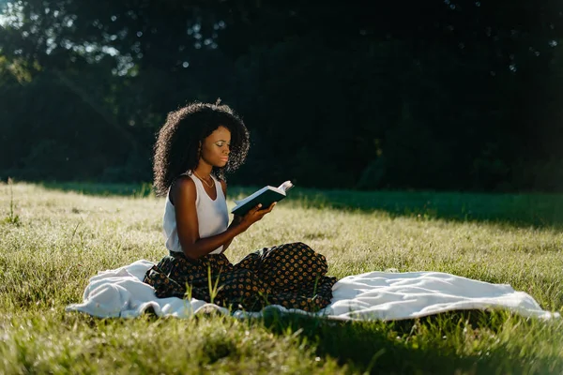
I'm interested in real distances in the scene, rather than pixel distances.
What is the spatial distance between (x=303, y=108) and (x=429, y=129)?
438 centimetres

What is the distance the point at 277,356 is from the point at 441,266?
2712 mm

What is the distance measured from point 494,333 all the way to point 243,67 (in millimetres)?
18433

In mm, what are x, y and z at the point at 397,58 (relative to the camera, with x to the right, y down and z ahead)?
(3785, -4214, 19609)

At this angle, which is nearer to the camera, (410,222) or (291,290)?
(291,290)

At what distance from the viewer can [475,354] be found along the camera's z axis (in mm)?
2773

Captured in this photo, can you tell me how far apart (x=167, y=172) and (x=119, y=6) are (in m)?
20.4

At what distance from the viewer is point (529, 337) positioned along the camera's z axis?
2.93 m

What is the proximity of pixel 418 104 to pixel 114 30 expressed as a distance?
11.9 metres

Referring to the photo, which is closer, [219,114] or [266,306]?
[266,306]

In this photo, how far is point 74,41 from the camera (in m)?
23.5

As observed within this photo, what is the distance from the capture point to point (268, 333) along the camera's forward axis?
287cm

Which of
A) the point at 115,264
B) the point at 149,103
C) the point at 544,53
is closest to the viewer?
the point at 115,264

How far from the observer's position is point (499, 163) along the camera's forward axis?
17984 millimetres

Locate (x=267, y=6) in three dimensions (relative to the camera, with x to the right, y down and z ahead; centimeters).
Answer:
(-50, -667, 2205)

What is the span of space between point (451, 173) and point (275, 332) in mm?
16445

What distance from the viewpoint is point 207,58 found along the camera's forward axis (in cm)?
2167

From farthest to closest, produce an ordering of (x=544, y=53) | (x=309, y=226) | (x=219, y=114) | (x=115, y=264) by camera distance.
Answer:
(x=544, y=53) → (x=309, y=226) → (x=115, y=264) → (x=219, y=114)

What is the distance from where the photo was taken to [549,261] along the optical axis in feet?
17.4

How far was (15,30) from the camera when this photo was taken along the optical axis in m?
23.5

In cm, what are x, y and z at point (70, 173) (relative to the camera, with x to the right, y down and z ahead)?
(-816, -53, 2325)

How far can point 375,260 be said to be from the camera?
5398 mm

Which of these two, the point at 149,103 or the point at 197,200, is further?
the point at 149,103
